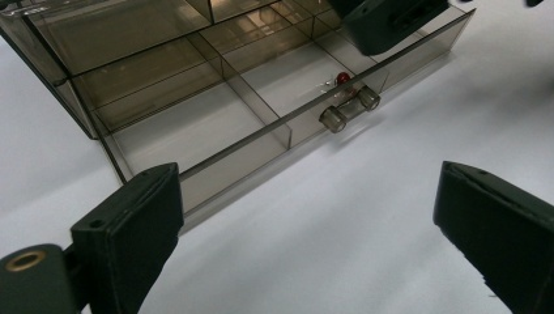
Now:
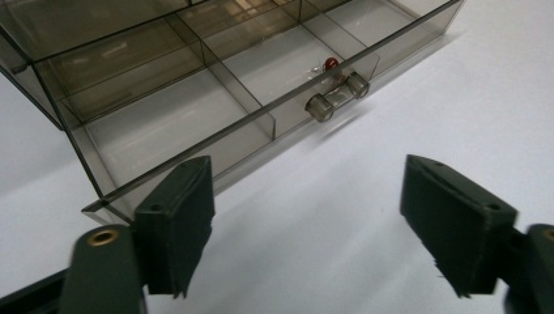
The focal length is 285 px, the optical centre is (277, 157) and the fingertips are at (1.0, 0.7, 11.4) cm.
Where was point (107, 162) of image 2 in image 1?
[132, 169]
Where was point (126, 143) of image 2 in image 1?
[148, 151]
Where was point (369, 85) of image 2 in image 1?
[379, 98]
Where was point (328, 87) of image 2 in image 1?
[341, 99]
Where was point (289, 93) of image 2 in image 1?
[304, 106]
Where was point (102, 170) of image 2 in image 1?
[129, 175]
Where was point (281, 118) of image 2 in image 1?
[297, 128]
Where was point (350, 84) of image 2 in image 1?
[362, 97]
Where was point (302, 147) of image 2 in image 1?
[317, 155]
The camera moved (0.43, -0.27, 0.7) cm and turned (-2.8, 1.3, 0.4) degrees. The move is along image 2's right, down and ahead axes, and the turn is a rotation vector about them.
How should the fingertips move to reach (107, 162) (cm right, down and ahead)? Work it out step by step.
Same point in image 1: (132, 169)
Lens distortion: small
With the camera's turn undone = (132, 169) rotated by (2.8, -1.3, -0.4) degrees = (124, 156)
Shift in x = 124 - 107 = 17 px
Pixels from centre = 124 - 277 = -153 px
Depth = (focal length × move right - pixels from centre × move ahead) / shift = (285 × 0.43 - (-153) × 0.7) / 17 = (122.55 - (-107.1)) / 17 = 229.65 / 17 = 13.5 cm
Right of the camera = (x - centre x) × depth / focal length = (107 - 277) × 13.5 / 285 = -8.1 cm
Down from the camera = (y - centre y) × depth / focal length = (162 - 157) × 13.5 / 285 = 0.2 cm
Offset = (right, down, depth) - fingertips = (-8.1, 0.2, 13.5) - (1.0, 0.7, 11.4) = (-9.1, -0.5, 2.1) cm
Would closing now pinch that exact spot? no
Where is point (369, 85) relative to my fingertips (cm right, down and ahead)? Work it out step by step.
Same point in image 1: (379, 98)
Lens distortion: small
With the camera's turn undone = (379, 98) rotated by (2.8, -1.3, -0.4) degrees = (372, 83)
Shift in x = 372 - 369 = 3 px, too small to triangulate
Estimated depth ≈ 14.2 cm
Right of the camera = (x - centre x) × depth / focal length = (369 - 277) × 14.2 / 285 = 4.6 cm
Down from the camera = (y - centre y) × depth / focal length = (85 - 157) × 14.2 / 285 = -3.6 cm
Offset = (right, down, depth) - fingertips = (4.6, -3.6, 14.2) - (1.0, 0.7, 11.4) = (3.6, -4.3, 2.8) cm
Would closing now pinch that exact spot? no
